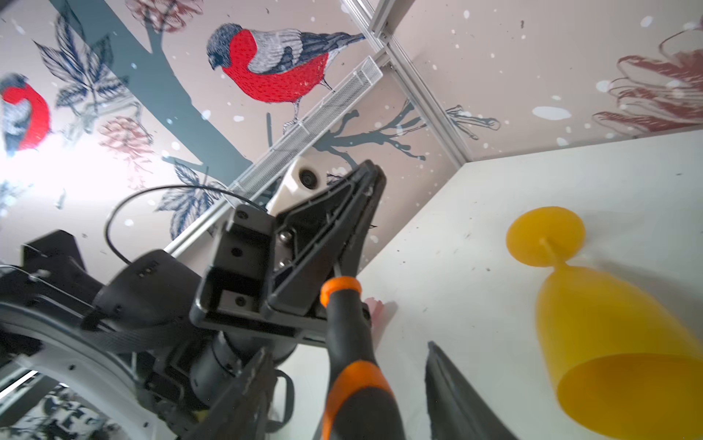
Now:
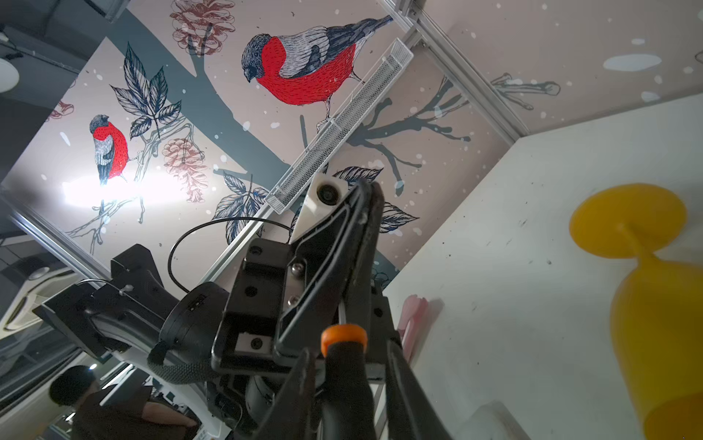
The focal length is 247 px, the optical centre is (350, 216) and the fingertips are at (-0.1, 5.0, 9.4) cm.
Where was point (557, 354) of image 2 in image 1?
[493, 346]
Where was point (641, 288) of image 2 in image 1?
[558, 286]
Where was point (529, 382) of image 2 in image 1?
[471, 371]
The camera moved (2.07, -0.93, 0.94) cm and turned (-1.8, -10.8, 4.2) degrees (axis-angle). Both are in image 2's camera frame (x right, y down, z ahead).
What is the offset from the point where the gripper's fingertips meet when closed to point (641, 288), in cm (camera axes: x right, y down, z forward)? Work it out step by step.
In image 1: (558, 286)
Lens distortion: small
Corrected for the turn = (558, 286) rotated by (1.8, 10.8, -4.2) degrees = (657, 271)
Shift in y = 271 - 288 = -17 px
Pixels from centre = 271 - 216 = 55 px
Depth = (focal length × move down - pixels from centre × move ahead) / shift = (247 × (-0.93) - 55 × 0.94) / (-17) = (-229.71 - 51.7) / (-17) = -281.41 / (-17) = 16.6 cm
Right of the camera ≈ 19.6 cm
Down from the camera ≈ 4.5 cm
From the fingertips = (right, down, depth) - fingertips = (19.6, 4.5, 16.6) - (-0.1, 5.0, 9.4) = (19.7, -0.5, 7.2) cm
Would the fingertips close on that exact spot? no
